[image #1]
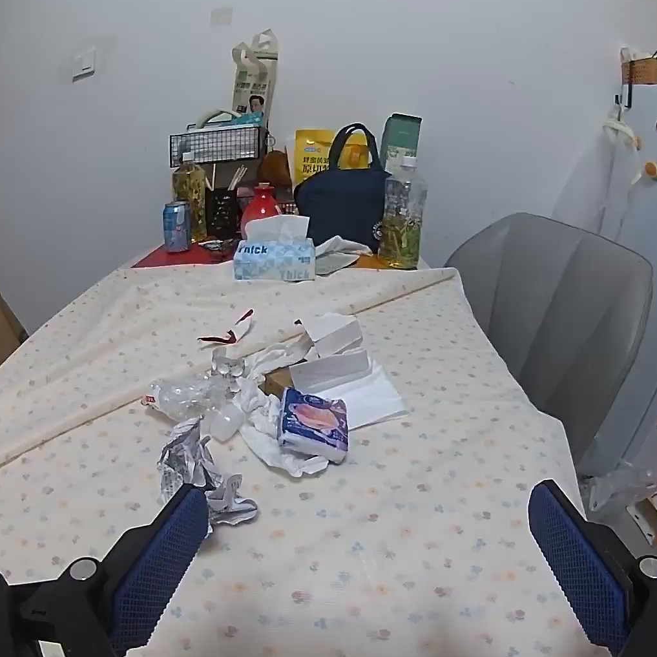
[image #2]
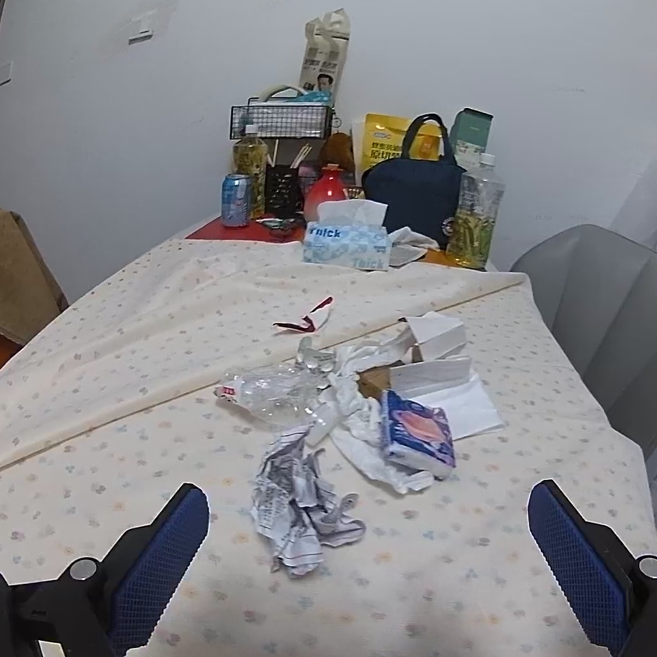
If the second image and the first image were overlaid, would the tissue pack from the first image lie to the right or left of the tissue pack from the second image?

left

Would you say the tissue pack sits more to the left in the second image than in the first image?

no

